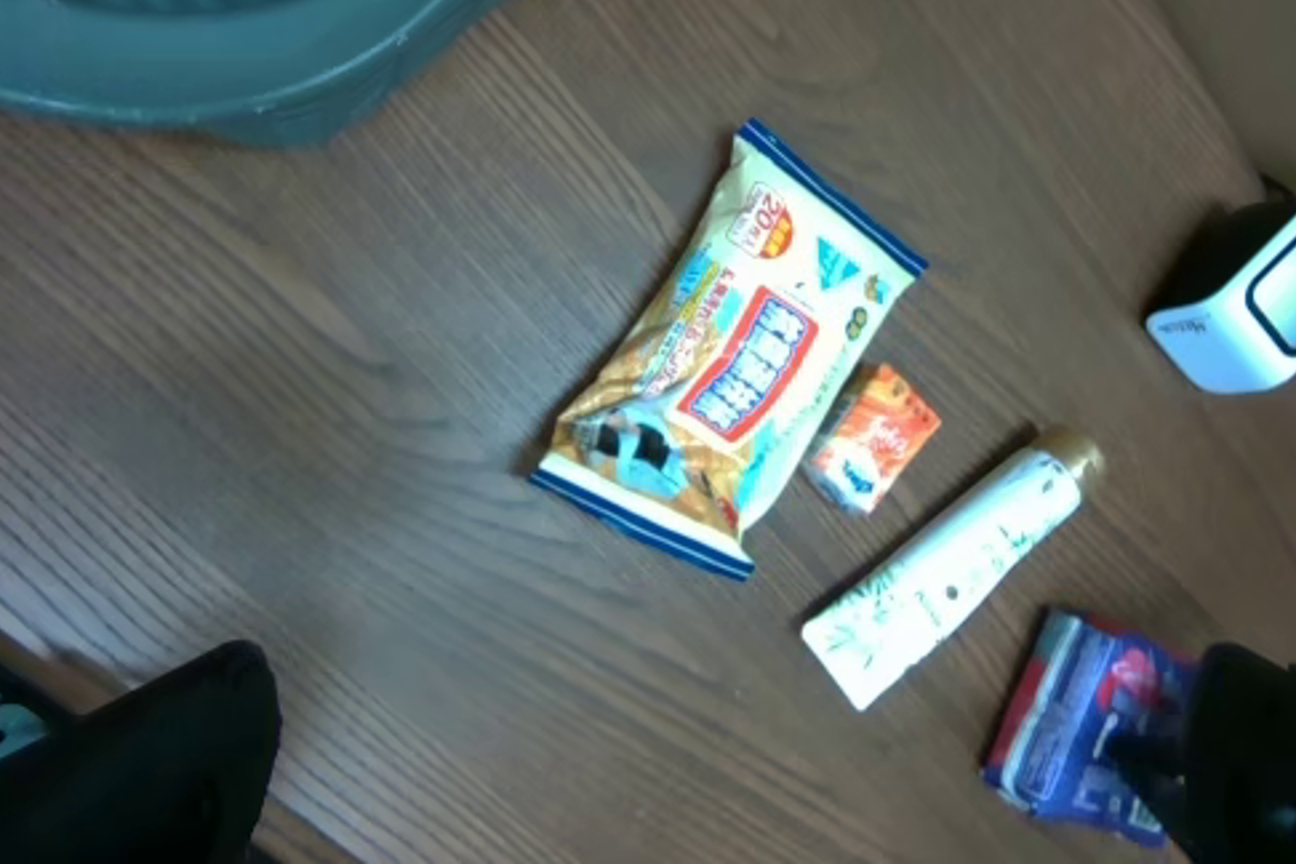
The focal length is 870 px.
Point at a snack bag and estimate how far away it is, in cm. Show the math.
Pixel: (686, 433)
Endpoints: (632, 535), (830, 187)
Size in pixels = sqrt((830 - 632)^2 + (535 - 187)^2) = 400 px
Actual size ≈ 21.7 cm
Depth = focal length * actual size / size in pixels = 870 * 21.7 / 400 = 47.2 cm
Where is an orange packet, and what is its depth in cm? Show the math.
Pixel: (881, 428)
Endpoints: (825, 492), (908, 388)
Size in pixels = sqrt((908 - 825)^2 + (492 - 388)^2) = 133 px
Actual size ≈ 7.8 cm
Depth = focal length * actual size / size in pixels = 870 * 7.8 / 133 = 51.0 cm
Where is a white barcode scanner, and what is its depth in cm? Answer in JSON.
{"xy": [1278, 276], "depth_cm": 54.9}
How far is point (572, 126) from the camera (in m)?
0.452
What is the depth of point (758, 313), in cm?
45.1
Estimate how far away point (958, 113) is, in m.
0.543
